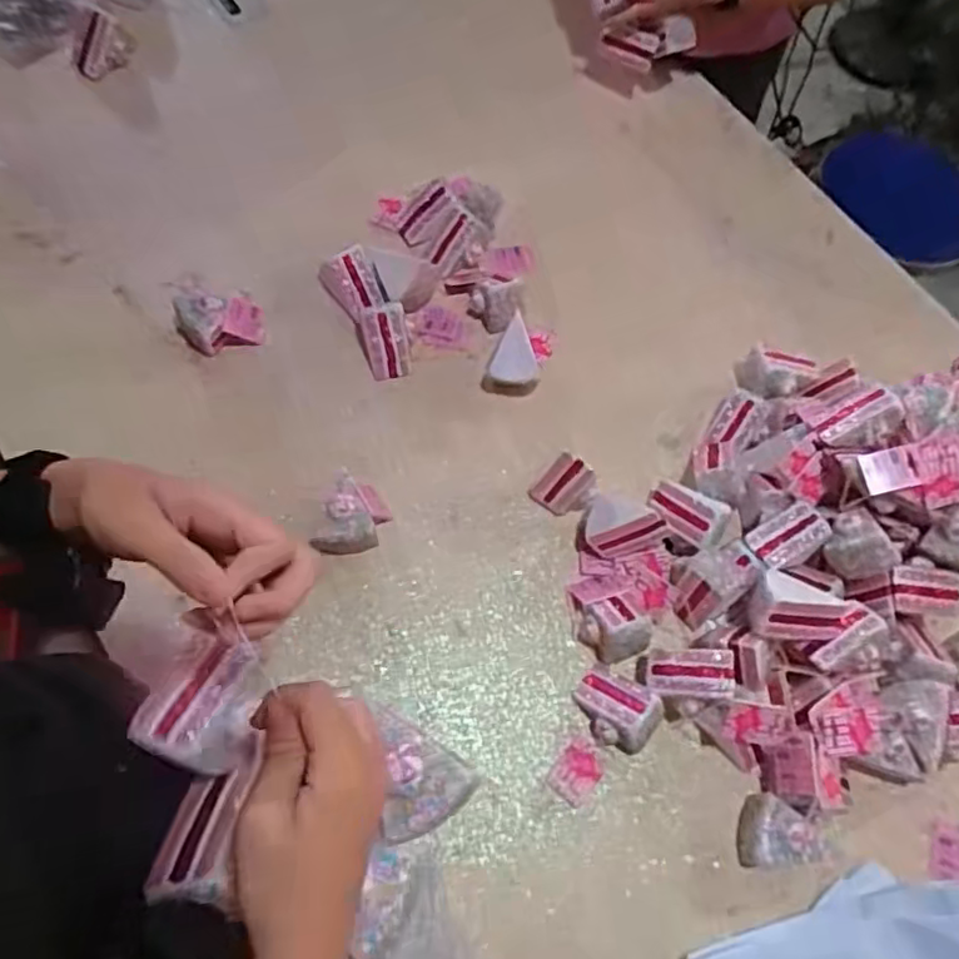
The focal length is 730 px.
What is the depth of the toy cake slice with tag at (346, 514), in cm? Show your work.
Opposite edges: (369, 485), (332, 555)
Physical size ≈ 8.8 cm
Size in the image = √((369 − 332)² + (555 − 485)²) = 79 px
Depth = focal length × physical size ÷ size in the image = 730 × 8.8 ÷ 79 = 81.3 cm
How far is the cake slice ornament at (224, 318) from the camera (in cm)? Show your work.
Opposite edges: (175, 322), (264, 322)
Physical size ≈ 10.9 cm
Size in the image = 264 − 175 = 89 px
Depth = focal length × physical size ÷ size in the image = 730 × 10.9 ÷ 89 = 89.4 cm
